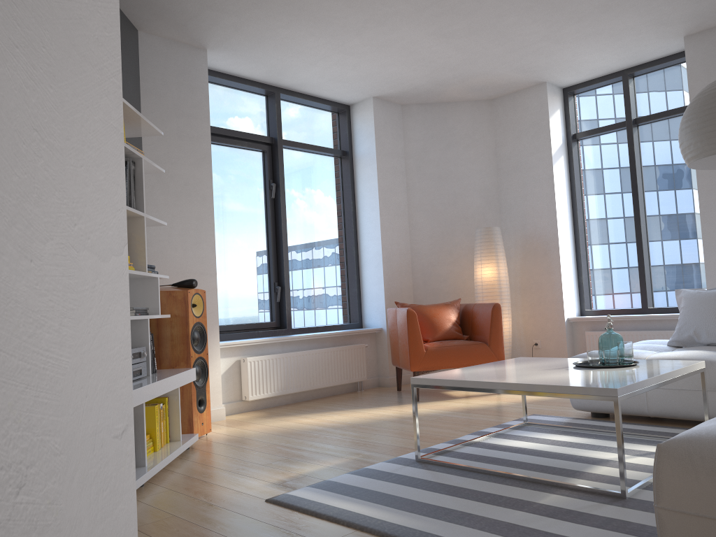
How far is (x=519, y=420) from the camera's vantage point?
4.14 m

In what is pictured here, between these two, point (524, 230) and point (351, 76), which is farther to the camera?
point (524, 230)

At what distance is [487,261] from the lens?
615cm

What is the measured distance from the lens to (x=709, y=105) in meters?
3.00

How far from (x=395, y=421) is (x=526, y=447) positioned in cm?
124

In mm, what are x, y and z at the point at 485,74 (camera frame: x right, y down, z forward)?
(1235, -1877, 5999)

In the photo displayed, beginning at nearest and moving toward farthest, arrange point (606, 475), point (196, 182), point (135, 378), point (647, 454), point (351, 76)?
1. point (606, 475)
2. point (647, 454)
3. point (135, 378)
4. point (196, 182)
5. point (351, 76)

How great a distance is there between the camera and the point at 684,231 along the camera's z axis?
5.80 m

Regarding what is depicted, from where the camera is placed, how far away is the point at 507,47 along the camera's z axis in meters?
5.39

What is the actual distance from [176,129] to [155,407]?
230 centimetres

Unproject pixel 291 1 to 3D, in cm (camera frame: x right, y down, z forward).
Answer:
(-46, -188, 436)

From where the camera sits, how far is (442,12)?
15.3 feet

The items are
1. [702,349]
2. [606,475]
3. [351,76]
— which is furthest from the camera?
[351,76]

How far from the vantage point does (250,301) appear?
5735mm

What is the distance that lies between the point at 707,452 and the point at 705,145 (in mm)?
1910

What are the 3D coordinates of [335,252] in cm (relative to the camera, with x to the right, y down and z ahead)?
(-24, -17, 653)

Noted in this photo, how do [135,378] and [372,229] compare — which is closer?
[135,378]

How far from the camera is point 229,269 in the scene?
5.61m

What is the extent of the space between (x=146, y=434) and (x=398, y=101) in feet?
14.6

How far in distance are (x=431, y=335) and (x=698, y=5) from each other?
11.1ft

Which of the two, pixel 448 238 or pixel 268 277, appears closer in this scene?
pixel 268 277

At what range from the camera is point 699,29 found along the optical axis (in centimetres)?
523

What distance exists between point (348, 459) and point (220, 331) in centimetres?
238
